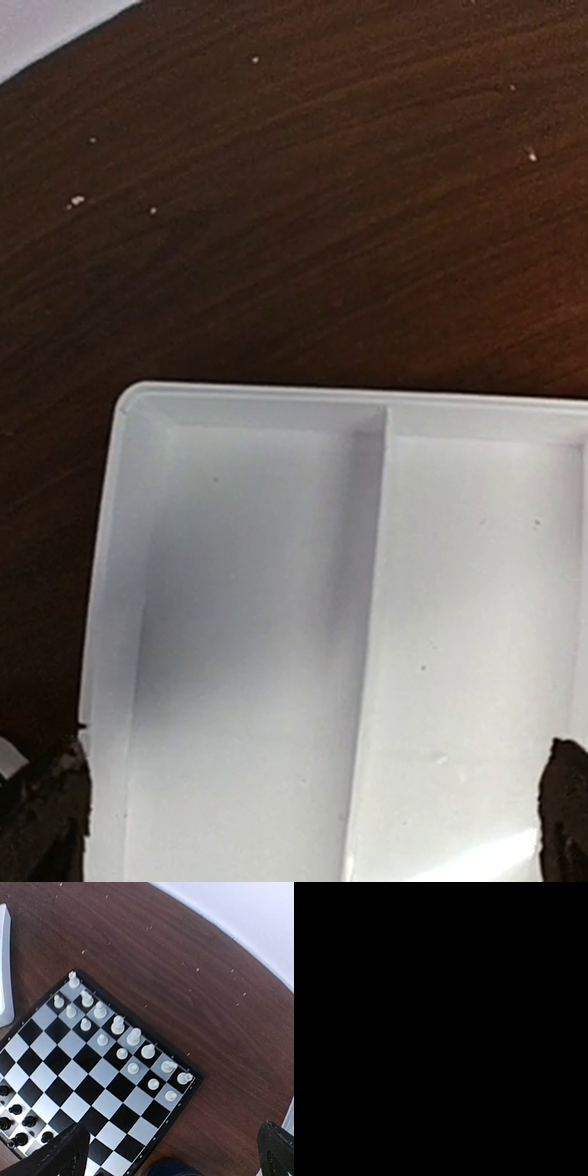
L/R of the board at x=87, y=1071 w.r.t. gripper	left
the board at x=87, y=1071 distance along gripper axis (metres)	0.160
